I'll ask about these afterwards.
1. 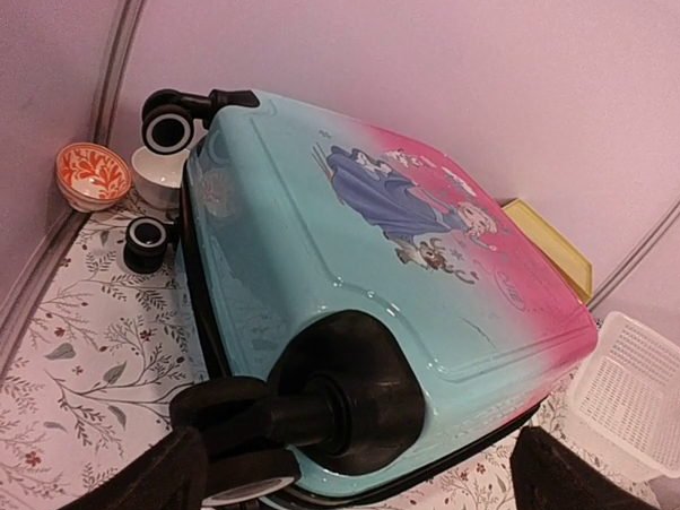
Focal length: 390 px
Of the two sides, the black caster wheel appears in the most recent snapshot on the left.
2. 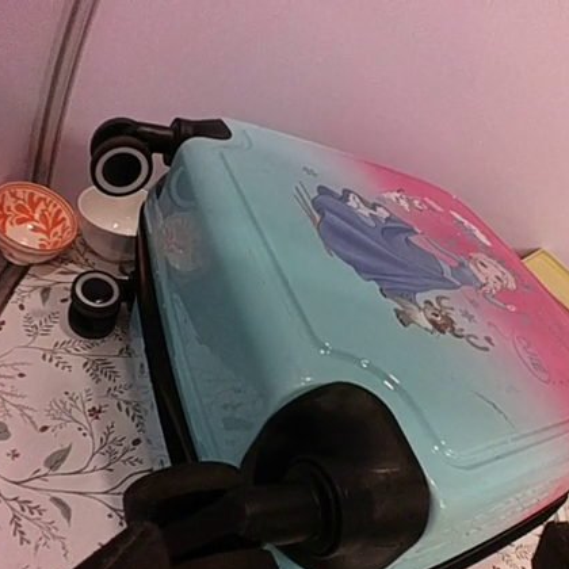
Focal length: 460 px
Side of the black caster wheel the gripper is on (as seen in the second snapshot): right
